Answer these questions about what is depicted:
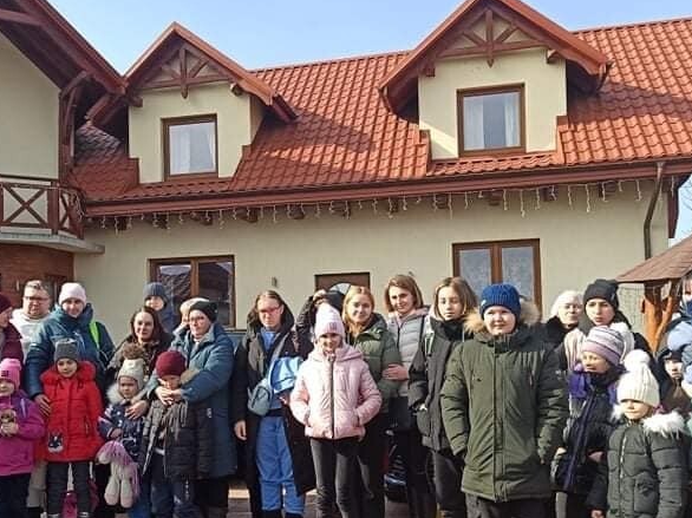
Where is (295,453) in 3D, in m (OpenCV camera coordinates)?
(-0.35, 1.37, 5.41)

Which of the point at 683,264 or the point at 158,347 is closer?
the point at 158,347

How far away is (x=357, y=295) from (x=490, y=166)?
6.48 m

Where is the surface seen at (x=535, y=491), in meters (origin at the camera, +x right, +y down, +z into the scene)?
(0.96, 1.18, 4.02)

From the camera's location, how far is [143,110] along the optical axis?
13.4 metres

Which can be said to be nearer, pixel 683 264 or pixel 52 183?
pixel 683 264

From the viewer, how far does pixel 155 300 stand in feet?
19.6

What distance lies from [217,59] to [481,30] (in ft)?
13.8

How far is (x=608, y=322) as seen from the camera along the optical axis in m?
5.07

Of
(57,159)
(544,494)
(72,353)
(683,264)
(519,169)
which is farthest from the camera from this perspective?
(57,159)

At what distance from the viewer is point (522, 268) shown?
38.6ft

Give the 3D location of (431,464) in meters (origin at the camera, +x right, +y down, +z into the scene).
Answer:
(0.58, 1.40, 5.34)

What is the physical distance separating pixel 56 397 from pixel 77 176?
8859 millimetres

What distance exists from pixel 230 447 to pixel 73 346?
4.47 ft

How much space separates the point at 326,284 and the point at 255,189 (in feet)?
6.08

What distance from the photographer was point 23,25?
1314 centimetres

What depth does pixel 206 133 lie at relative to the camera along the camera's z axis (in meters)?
13.3

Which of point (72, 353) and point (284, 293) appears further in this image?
point (284, 293)

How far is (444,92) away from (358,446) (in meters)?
8.26

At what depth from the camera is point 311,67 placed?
15.7m

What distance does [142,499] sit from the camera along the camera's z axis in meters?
5.59

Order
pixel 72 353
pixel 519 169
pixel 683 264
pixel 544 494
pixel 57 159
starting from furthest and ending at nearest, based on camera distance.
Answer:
pixel 57 159 > pixel 519 169 > pixel 683 264 > pixel 72 353 > pixel 544 494

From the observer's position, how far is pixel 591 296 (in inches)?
201
